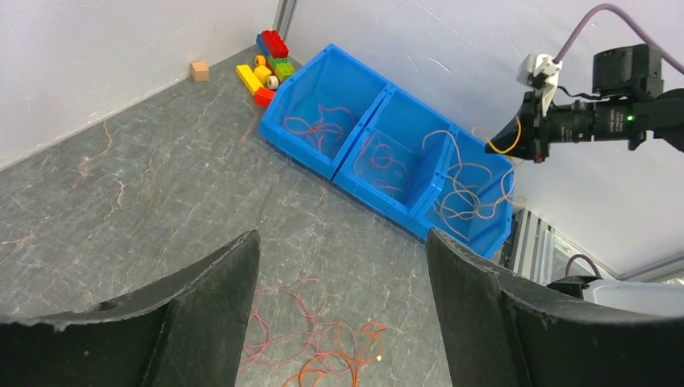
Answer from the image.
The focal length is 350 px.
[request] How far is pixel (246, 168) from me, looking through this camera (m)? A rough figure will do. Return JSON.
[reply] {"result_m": 0.59}
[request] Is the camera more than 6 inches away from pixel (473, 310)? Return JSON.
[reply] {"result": false}
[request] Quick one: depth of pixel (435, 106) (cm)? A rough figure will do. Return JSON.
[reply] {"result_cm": 78}
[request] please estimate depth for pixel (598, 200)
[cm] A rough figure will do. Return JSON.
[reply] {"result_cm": 75}
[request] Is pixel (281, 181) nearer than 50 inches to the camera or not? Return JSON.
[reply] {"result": true}
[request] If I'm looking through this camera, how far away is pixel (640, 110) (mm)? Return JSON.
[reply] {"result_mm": 430}
